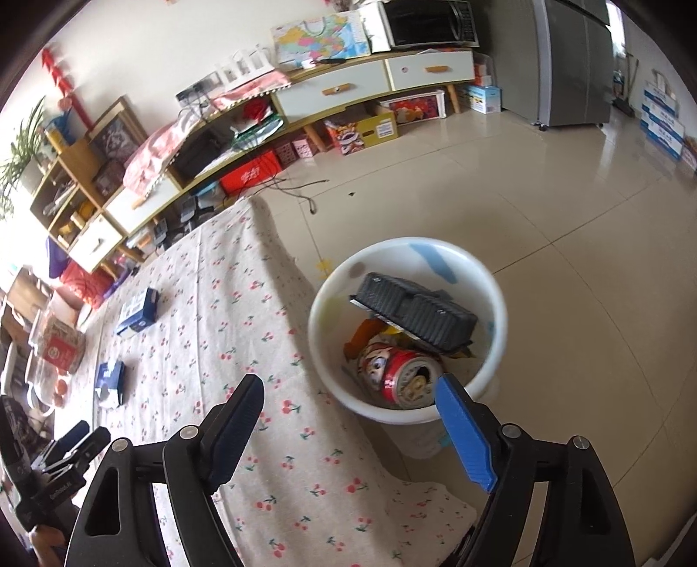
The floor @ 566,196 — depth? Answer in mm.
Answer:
627 millimeters.
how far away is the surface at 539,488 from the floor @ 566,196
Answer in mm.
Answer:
861 millimeters.
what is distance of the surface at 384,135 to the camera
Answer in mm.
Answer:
988 millimeters.
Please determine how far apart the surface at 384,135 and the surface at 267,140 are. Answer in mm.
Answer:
496 millimeters.
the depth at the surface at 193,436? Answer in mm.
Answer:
65 millimeters.
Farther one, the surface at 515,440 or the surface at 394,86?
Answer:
The surface at 394,86.
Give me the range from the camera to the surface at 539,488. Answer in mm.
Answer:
320 millimeters.
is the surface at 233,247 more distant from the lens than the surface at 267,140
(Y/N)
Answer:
N.
